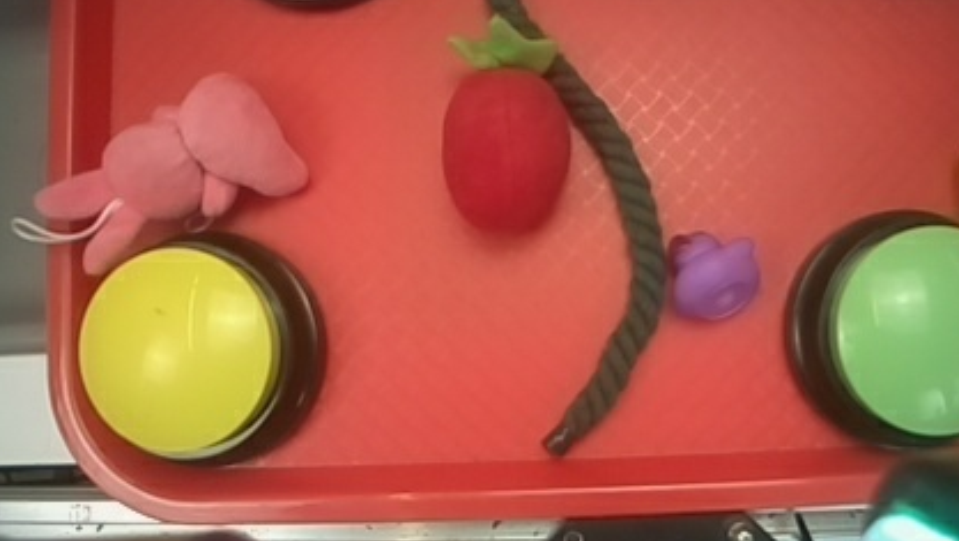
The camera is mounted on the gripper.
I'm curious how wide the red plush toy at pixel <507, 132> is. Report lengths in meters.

~0.043 meters

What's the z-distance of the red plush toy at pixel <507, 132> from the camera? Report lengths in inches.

~10.1 inches

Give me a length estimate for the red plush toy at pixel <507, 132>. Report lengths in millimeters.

~72 millimeters

